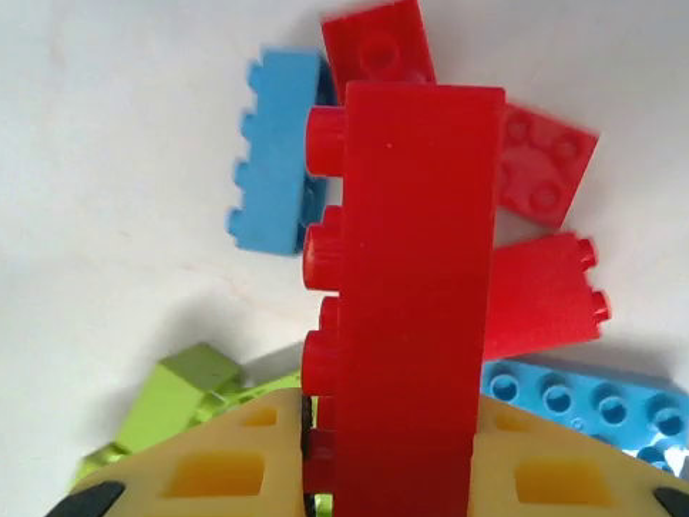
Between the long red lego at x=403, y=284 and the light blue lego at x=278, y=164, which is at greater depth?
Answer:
The light blue lego, I'd say.
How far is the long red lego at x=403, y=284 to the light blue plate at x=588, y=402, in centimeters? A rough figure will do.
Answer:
13 centimeters
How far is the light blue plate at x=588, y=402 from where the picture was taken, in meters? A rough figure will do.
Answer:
It's roughly 0.17 meters from the lens.
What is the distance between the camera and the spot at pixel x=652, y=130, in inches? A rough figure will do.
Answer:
7 inches from the camera.
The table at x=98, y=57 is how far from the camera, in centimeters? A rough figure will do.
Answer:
22 centimeters or so.
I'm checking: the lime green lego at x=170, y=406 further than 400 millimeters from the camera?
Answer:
No.
